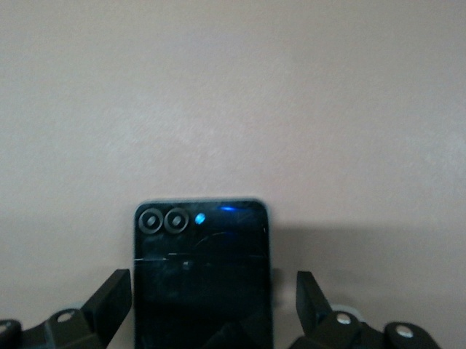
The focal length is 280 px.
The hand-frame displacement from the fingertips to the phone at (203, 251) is 0.2 in left, 0.8 in up and 0.4 in back.
